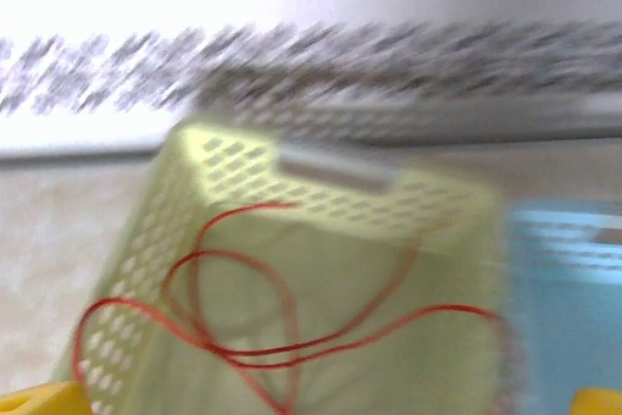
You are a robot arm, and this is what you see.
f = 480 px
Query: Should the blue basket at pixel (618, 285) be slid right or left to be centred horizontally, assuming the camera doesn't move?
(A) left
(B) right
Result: (A) left
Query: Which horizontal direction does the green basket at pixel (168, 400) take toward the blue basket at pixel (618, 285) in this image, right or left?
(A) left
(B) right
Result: (B) right
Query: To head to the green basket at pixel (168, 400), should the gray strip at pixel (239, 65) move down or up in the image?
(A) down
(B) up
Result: (A) down
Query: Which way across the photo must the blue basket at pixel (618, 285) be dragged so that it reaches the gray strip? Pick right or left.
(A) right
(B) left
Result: (B) left
